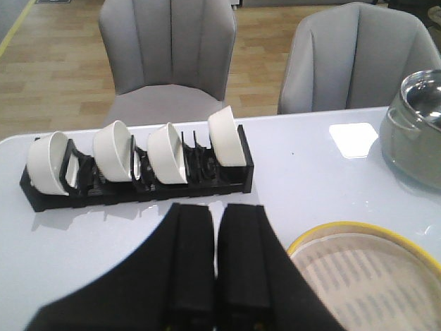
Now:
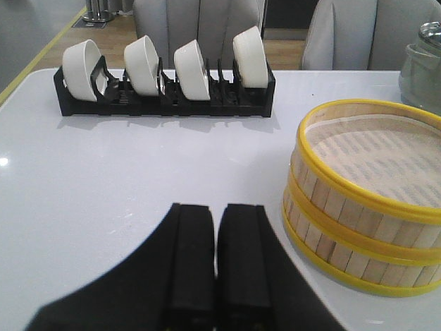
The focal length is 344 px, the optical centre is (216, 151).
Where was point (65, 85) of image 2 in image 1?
[31, 184]
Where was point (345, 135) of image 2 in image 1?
[325, 261]
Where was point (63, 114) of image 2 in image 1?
[35, 210]
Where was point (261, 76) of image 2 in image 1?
[238, 157]
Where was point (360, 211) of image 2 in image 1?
out of view
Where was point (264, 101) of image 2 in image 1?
[243, 178]
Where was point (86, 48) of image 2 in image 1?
[51, 141]
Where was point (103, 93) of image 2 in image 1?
[74, 183]
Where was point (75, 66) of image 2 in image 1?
[41, 169]
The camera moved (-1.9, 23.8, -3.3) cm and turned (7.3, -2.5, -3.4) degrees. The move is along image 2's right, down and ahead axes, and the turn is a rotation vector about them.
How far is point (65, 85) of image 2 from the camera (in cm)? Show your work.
Match in image 1: (31, 184)
Lens distortion: small
With the camera's turn undone = (31, 184) rotated by (-7.3, 2.5, 3.4) degrees = (44, 217)
Shift in y = 217 - 85 = 132 px
Pixels from centre = 217 - 151 = 66 px
Depth = (focal length · move down - pixels from centre · move ahead) / shift = (344 · 23.8 - 66 · (-3.3)) / 132 = (8187.2 - (-217.8)) / 132 = 8405 / 132 = 63.7 cm
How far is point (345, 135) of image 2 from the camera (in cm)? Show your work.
Match in image 1: (325, 261)
Lens distortion: small
With the camera's turn undone = (325, 261) rotated by (-7.3, 2.5, 3.4) degrees = (339, 321)
Shift in y = 321 - 135 = 186 px
Pixels from centre = 321 - 151 = 170 px
Depth = (focal length · move down - pixels from centre · move ahead) / shift = (344 · 23.8 - 170 · (-3.3)) / 186 = (8187.2 - (-561)) / 186 = 8748.2 / 186 = 47.0 cm
